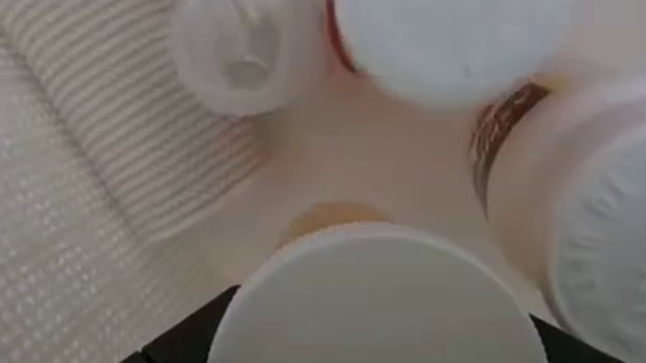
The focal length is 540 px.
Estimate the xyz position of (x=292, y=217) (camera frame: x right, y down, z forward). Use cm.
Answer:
(-1.1, 1.3, 18.9)

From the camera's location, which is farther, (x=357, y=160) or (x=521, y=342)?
(x=357, y=160)

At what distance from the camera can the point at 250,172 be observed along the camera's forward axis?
177 millimetres

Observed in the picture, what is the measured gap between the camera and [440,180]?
0.586 ft

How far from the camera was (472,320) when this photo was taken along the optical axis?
0.227 feet

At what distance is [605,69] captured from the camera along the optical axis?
0.530 ft

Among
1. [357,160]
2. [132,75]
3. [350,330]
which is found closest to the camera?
[350,330]

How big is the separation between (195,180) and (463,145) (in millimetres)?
85

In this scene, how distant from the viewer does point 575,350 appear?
3.00 inches

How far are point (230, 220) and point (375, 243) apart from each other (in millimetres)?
131

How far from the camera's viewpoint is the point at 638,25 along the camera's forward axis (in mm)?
157

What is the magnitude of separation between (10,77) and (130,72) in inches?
1.47

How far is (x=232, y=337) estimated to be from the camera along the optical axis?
68 millimetres

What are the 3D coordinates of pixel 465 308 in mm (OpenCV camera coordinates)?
(18, 16, 69)

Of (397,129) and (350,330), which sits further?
(397,129)

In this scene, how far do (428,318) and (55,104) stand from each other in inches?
5.45

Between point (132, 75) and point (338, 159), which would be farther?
point (338, 159)

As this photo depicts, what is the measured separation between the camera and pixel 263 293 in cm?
6.8

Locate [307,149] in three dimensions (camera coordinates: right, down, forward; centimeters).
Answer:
(-0.6, -1.1, 18.3)

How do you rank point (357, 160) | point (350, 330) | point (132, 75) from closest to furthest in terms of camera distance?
1. point (350, 330)
2. point (132, 75)
3. point (357, 160)

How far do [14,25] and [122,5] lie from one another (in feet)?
0.11

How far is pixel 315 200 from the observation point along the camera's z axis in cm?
18.6

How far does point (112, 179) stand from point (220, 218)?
0.149 feet
